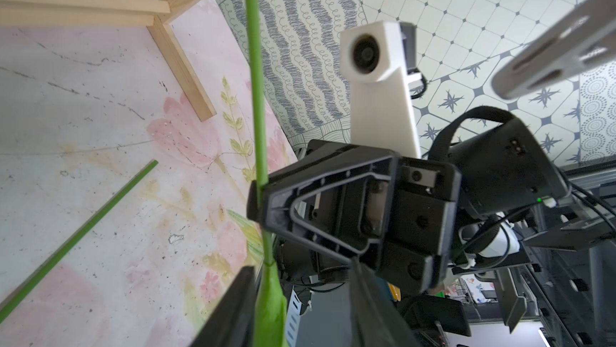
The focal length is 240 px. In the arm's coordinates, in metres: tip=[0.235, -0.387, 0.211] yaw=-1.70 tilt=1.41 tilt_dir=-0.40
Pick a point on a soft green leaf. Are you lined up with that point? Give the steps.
Soft green leaf: at (269, 313)
Spot straight below the gripper: (64, 333)
Offset right in the image ≈ 0.006 m
Offset up in the image ≈ -0.007 m (measured in the arm's xy plane; from this camera angle, the point appears above the landing spot)
Image right, in the arm's axes = (cos(yaw), sin(yaw)) = (cos(-1.70), sin(-1.70)) = (-0.129, -0.992)
Image up, in the arm's axes = (-sin(yaw), cos(yaw)) = (0.992, -0.129)
Move = offset right · image right + offset up · image up = 0.006 · (-0.129, -0.992) + (-0.007) · (0.992, -0.129) = (-0.008, -0.005) m
New position = tip + move = (0.235, -0.387) + (-0.008, -0.005) = (0.227, -0.392) m
Distance to move = √((-0.008)² + (-0.005)²) = 0.009 m
Lined up (within 0.02 m)? 0.009 < 0.02, so yes
